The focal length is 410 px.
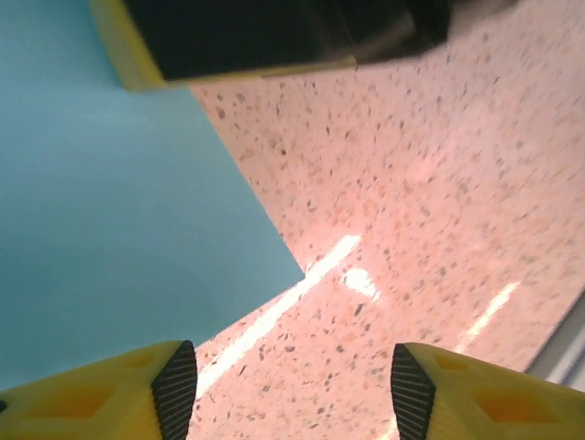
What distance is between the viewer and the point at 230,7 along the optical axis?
0.07 m

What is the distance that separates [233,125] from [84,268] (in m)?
0.07

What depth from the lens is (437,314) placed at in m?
0.19

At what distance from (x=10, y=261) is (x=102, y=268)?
0.03 metres

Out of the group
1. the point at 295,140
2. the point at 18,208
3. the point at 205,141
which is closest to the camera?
the point at 18,208

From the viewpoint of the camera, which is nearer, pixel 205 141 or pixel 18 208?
pixel 18 208

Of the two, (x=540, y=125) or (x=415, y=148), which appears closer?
(x=415, y=148)

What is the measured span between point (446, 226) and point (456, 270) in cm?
2.2

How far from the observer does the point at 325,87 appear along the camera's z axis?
163 millimetres

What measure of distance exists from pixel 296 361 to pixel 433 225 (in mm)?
88

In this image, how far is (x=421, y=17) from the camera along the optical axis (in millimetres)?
66

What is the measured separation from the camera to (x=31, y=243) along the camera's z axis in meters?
0.12

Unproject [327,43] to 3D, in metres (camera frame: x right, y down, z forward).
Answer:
(0.006, -0.028, 0.064)

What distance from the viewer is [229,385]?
0.15 metres

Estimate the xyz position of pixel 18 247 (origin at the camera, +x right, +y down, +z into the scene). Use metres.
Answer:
(-0.080, 0.008, 0.116)

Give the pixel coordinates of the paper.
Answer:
[81, 205]

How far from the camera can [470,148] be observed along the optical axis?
0.20 meters

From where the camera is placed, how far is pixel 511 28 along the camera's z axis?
20.9 cm
